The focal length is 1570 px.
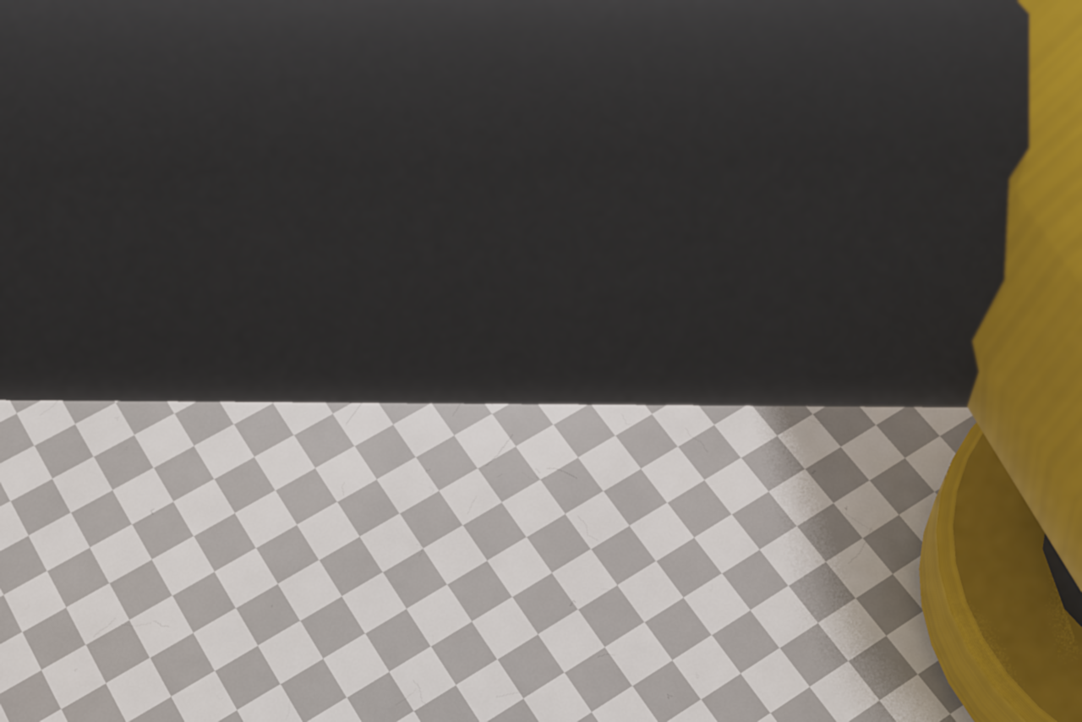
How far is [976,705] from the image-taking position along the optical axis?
0.447m

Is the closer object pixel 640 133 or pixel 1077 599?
pixel 640 133

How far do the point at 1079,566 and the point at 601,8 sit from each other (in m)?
0.106

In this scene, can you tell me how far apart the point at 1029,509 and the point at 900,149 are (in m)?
0.267

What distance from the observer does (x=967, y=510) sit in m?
0.455

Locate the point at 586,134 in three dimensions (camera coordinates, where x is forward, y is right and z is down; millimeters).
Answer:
(222, 6, -32)

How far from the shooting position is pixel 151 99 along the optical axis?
0.234m

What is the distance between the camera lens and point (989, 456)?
464 mm

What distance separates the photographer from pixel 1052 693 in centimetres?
42.6

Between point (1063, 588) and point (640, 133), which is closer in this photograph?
point (640, 133)

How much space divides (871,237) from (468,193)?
0.057 meters

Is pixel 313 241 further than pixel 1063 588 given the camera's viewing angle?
No

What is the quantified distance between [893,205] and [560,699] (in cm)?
27.8

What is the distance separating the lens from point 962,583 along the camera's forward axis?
443 mm

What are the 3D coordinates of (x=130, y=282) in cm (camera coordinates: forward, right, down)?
(24.1, -6.3, -1.2)

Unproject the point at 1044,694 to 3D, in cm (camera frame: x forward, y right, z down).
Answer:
(42.6, 13.6, 9.0)

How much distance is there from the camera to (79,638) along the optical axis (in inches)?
18.77

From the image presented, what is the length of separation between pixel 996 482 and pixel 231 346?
28.1 centimetres

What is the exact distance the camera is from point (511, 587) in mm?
483

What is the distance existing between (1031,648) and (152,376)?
10.82 inches

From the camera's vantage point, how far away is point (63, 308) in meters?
0.246
